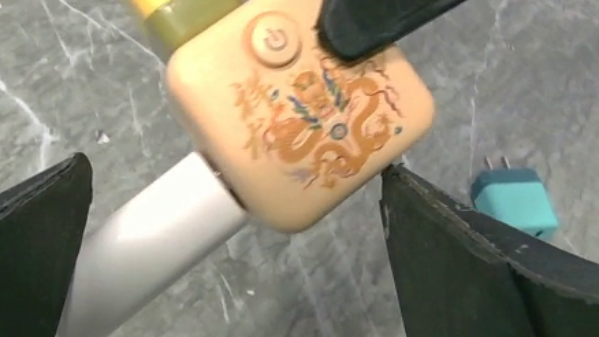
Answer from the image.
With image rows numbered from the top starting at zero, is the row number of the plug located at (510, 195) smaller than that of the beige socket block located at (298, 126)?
no
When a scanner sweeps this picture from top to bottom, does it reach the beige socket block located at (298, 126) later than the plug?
no
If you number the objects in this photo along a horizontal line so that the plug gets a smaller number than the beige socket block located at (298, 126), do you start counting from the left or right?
right
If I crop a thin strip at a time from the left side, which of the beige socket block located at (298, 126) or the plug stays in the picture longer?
the plug
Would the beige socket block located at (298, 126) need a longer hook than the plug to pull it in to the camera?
no
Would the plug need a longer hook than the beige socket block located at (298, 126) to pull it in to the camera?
yes
